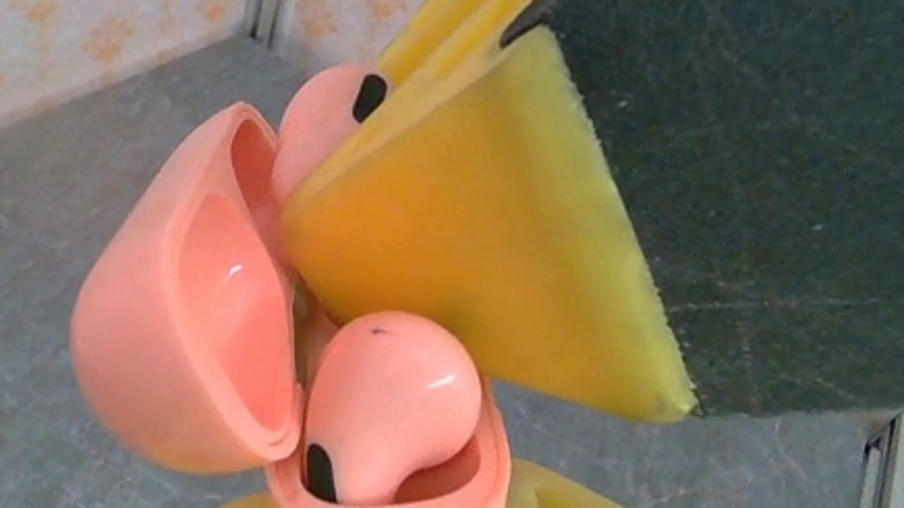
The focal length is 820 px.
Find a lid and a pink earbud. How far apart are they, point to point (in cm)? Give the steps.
Lid: at (181, 343), depth: about 5.6 cm
Pink earbud: at (399, 388), depth: about 6.7 cm
Gap in the image plane: about 1.6 cm
Depth gap = 6.7 - 5.6 = 1.1 cm
Straight-line distance = sqrt(gap in the image plane^2 + depth gap^2) = sqrt(1.6^2 + 1.1^2) = 1.9 cm
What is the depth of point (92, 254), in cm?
59.7
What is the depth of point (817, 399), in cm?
6.4
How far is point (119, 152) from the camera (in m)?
0.686
